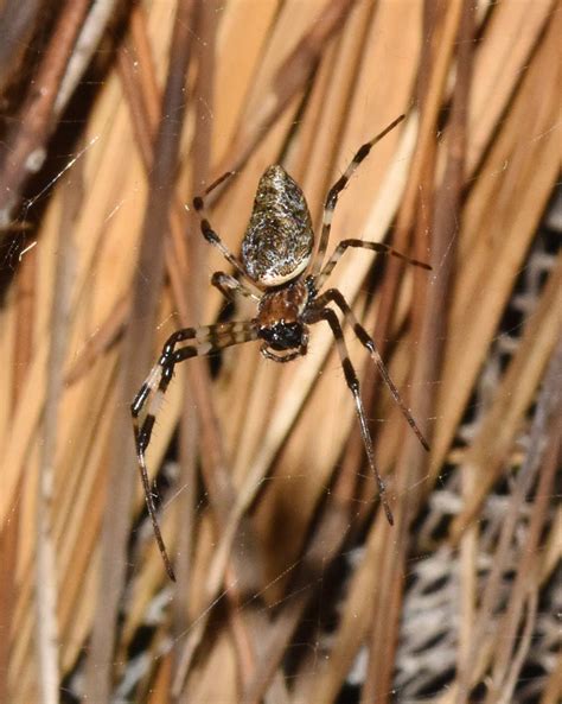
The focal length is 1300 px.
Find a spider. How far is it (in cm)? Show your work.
Position in the image: (276, 300)
Endpoints: (155, 536), (401, 115)
Apparent size = sqrt((401 - 155)**2 + (536 - 115)**2) = 488 px
True size ~ 5.0 cm
Depth = focal length * true size / apparent size = 1300 * 5.0 / 488 = 13.3 cm
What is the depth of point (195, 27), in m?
0.137
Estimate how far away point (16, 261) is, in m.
0.138
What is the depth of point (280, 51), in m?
0.138
